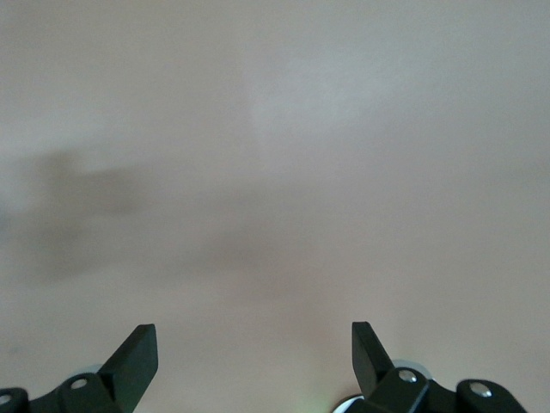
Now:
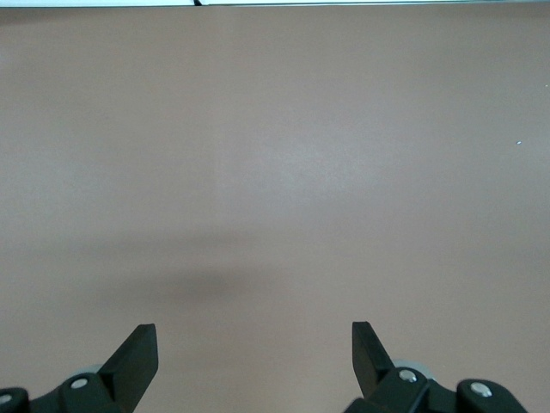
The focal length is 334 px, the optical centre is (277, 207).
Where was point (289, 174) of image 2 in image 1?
[328, 85]
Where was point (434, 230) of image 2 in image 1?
[496, 120]
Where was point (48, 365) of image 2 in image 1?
[127, 313]
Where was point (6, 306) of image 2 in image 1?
[76, 266]
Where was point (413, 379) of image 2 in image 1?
on the gripper
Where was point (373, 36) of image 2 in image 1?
out of view
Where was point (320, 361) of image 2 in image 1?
[386, 275]
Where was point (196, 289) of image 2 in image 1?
[251, 223]
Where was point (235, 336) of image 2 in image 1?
[297, 263]
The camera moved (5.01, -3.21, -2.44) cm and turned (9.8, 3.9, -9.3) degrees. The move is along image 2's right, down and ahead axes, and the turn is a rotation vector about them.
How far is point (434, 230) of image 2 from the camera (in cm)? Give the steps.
In image 1: (496, 120)
Lens distortion: small
Without the rotation = (496, 120) rotated by (-9.8, -3.9, 9.3) degrees = (467, 213)
Disparity in x = 467 - 434 = 33 px
Pixels from centre = 467 - 277 = 190 px
Depth = (focal length * move right - pixels from centre * move ahead) / disparity = (334 * 5.01 - 190 * (-2.44)) / 33 = (1673.34 - (-463.6)) / 33 = 2136.94 / 33 = 64.8 cm
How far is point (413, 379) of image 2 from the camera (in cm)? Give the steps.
In image 1: it moves with the camera, so can't triangulate
Estimated depth ≈ 10.2 cm
